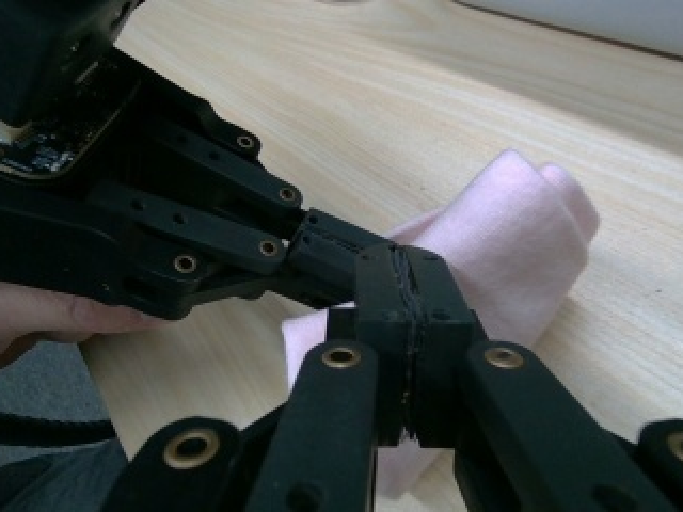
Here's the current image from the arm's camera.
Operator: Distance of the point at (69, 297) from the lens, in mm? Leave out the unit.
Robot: 125
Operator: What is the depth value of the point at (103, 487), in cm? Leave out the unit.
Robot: 23.8
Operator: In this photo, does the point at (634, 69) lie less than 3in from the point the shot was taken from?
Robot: No
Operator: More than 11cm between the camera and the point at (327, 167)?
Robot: Yes
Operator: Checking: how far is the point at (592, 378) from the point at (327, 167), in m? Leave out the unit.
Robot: 0.140
